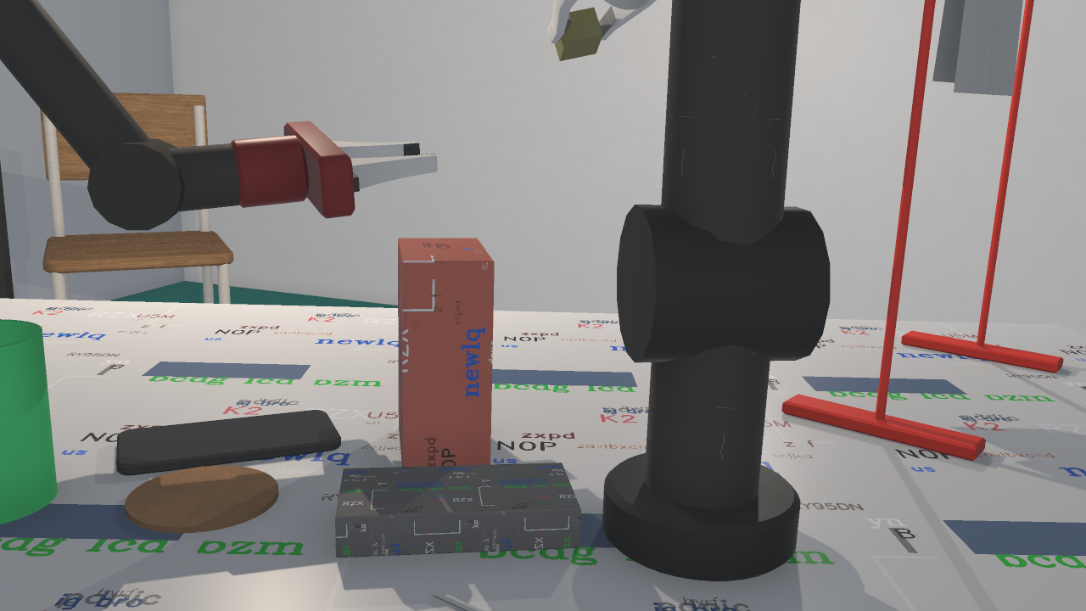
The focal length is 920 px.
(1) Pixel column 1016, row 454 is less than 1500 millimetres from camera, true?
1) No
2) Yes
Solution: 2
(2) I want to know how far pixel column 897, row 78 is from the camera.
1) 3058 millimetres
2) 1452 millimetres
3) 6441 millimetres
Solution: 1
(3) please estimate depth for the phone @ column 224, row 441
1) 690 millimetres
2) 1454 millimetres
3) 327 millimetres
Solution: 1
(4) please estimate depth for the box @ column 456, row 510
1) 1148 millimetres
2) 549 millimetres
Solution: 2
(5) Can you measure the box @ column 456, row 510 to the phone @ column 224, row 441?
1) 234 millimetres
2) 129 millimetres
Solution: 1
(6) Out of the coaster @ column 201, row 499 and pixel column 91, row 253, which one is the farther away?
1) pixel column 91, row 253
2) the coaster @ column 201, row 499
Solution: 1
(7) Need depth of pixel column 254, row 121 from the camera.
1) 2262 millimetres
2) 760 millimetres
3) 3901 millimetres
4) 1311 millimetres
Solution: 3
(8) Along the viewing direction, how far away is pixel column 112, row 83?
1) 3677 millimetres
2) 5722 millimetres
Solution: 1
